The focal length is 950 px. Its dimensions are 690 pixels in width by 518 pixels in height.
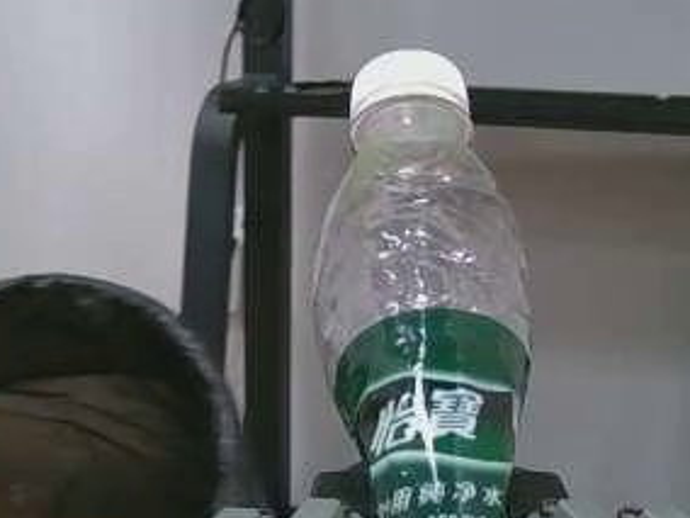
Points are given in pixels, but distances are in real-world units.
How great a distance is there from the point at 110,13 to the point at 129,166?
0.180 metres

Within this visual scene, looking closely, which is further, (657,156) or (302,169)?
(302,169)

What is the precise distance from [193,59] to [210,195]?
1.085 ft

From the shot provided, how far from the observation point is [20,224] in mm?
1233

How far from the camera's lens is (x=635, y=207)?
3.238ft

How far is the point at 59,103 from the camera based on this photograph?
46.30 inches

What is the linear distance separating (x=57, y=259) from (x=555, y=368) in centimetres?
63.4

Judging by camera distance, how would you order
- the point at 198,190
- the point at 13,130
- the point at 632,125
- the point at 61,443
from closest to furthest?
the point at 61,443, the point at 632,125, the point at 198,190, the point at 13,130

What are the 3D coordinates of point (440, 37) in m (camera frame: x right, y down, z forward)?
(0.103, -0.235, 1.014)

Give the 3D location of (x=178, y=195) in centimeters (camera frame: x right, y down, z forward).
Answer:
(-19.7, -7.4, 114.2)

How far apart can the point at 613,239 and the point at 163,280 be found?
535 millimetres

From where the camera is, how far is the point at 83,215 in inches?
47.23

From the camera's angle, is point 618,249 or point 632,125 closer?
point 632,125

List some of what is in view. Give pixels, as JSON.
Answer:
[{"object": "clear bottle", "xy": [421, 322]}]

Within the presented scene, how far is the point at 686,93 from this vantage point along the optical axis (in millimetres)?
948

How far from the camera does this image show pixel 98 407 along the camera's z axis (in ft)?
1.460

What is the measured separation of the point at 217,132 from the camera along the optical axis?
0.837 metres

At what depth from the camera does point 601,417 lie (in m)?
1.044
